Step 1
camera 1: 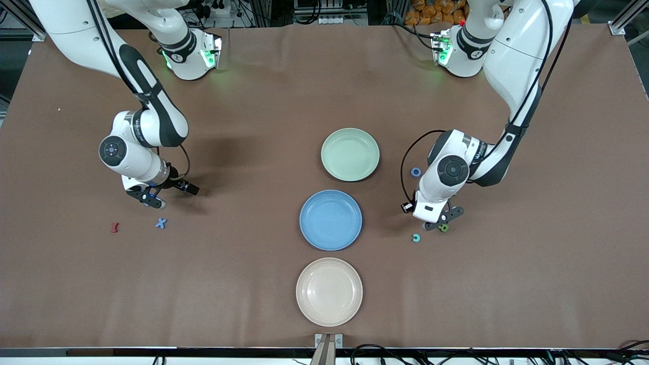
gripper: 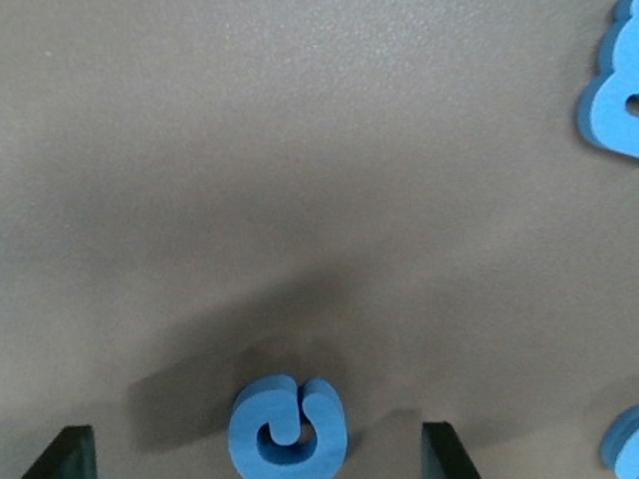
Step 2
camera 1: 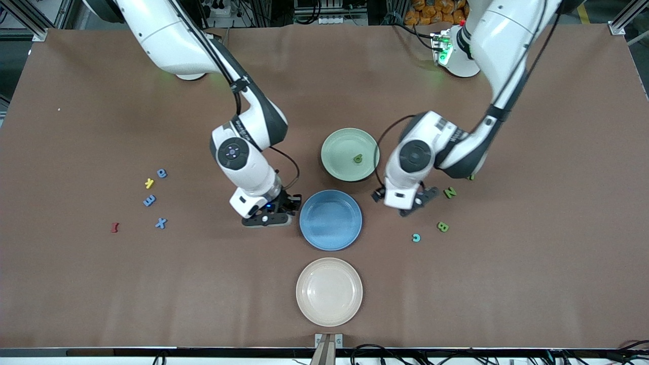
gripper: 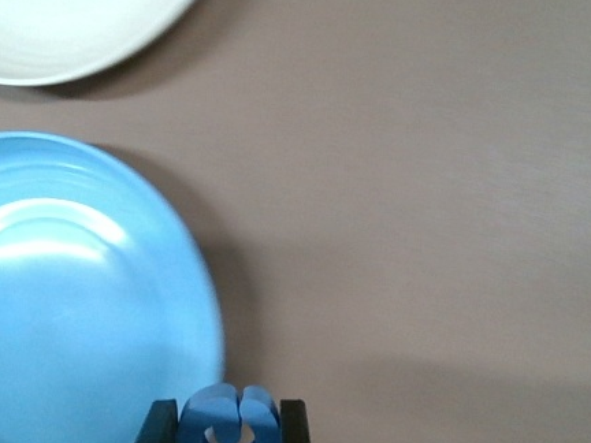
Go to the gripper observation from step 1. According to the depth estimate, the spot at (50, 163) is 13.9cm from the camera.
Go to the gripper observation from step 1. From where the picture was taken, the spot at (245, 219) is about 14.4cm away.
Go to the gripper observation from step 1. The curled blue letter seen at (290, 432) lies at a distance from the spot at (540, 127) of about 9.8cm.
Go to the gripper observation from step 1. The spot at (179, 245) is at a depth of 14.5cm.
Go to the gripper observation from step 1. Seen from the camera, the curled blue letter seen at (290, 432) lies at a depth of 15.1cm.
